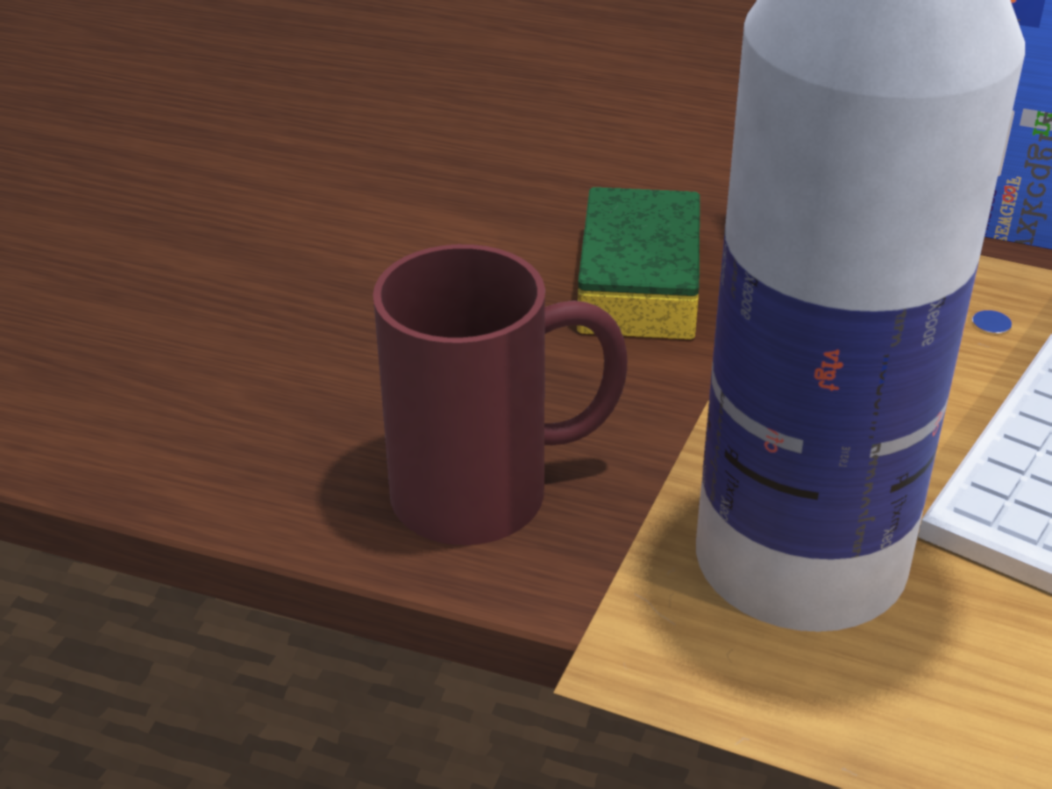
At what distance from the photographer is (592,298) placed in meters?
0.72

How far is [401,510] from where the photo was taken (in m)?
0.63

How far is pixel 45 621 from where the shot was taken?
179.5 cm

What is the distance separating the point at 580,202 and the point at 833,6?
0.40 meters

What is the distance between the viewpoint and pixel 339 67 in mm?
970

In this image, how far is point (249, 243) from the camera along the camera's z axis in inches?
31.74

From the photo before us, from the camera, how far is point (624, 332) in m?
0.73

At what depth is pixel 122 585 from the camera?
1.84m

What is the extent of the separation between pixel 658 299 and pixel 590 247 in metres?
0.05

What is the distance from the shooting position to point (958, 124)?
44.9 centimetres

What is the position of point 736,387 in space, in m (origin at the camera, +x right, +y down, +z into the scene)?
(0.076, -0.002, 0.536)

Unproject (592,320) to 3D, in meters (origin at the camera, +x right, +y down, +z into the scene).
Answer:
(0.027, -0.030, 0.602)

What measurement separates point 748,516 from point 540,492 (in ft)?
0.35

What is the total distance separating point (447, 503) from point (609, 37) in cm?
49.5

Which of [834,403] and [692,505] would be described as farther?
[692,505]

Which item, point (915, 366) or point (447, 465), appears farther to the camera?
point (447, 465)

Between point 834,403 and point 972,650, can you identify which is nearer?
point 834,403

